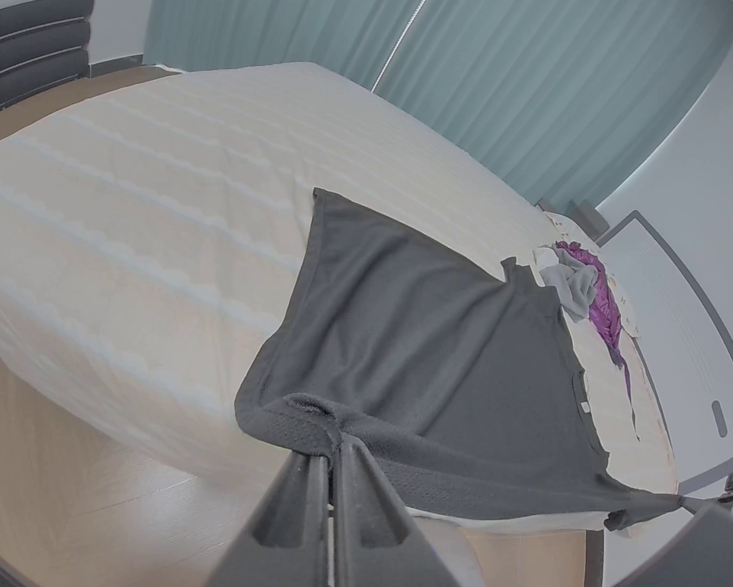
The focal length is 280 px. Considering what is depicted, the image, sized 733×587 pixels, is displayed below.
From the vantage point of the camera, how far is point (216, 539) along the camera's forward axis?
36.6 centimetres

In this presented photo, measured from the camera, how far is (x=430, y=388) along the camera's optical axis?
264 millimetres

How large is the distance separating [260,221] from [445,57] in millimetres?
1628

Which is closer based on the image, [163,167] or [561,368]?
[163,167]

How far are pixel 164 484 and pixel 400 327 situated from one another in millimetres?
536

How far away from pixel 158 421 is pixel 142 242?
0.520 ft

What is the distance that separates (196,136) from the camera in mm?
319

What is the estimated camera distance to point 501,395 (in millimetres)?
319

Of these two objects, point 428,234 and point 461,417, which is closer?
point 461,417

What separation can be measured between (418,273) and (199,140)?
35.9 centimetres

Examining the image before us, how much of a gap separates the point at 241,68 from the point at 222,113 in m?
0.424

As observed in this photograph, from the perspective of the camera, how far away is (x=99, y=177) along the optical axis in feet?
0.646

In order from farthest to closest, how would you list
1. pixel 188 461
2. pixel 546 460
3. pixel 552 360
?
pixel 552 360 → pixel 546 460 → pixel 188 461

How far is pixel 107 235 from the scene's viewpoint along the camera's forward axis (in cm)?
17.6

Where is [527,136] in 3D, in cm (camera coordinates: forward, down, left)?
(145.5, -95.2, -100.7)

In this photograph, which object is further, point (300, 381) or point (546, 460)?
point (546, 460)

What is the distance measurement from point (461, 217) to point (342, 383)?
0.525 m

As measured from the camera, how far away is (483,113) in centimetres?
140.6

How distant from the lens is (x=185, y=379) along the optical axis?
0.166 meters

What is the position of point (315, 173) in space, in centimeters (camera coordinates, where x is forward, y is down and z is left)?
(40.2, -18.5, 7.6)

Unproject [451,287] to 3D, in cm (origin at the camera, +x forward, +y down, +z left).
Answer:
(39.6, -0.9, -12.2)

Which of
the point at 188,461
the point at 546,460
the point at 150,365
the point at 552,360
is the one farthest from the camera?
the point at 552,360

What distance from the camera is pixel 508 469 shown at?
24.6cm
